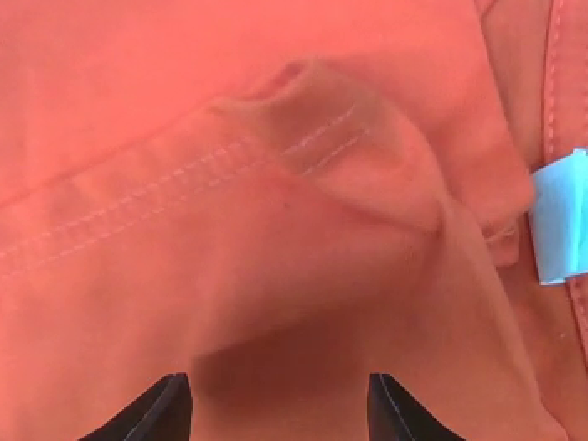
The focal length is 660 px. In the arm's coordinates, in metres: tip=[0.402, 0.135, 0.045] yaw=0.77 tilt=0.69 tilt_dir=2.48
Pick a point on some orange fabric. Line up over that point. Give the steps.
Orange fabric: pixel (99, 148)
Going straight down, the gripper lands at: (291, 358)
Offset right in the picture ≈ -0.050 m
Offset up in the picture ≈ 0.055 m
Picture right, in the arm's axes = (cos(yaw), sin(yaw)) = (cos(0.77), sin(0.77)) = (0.718, 0.696)
Picture up, in the arm's axes = (-sin(yaw), cos(yaw)) = (-0.696, 0.718)
Move = offset right × picture right + offset up × picture up = -0.050 × (0.718, 0.696) + 0.055 × (-0.696, 0.718) = (-0.074, 0.005) m
Target = tip + move = (0.402, 0.135) + (-0.074, 0.005) = (0.328, 0.140) m
Distance to move = √((-0.074)² + 0.005²) = 0.074 m
Already lined up (within 0.02 m)? 0.074 ≥ 0.02, so no
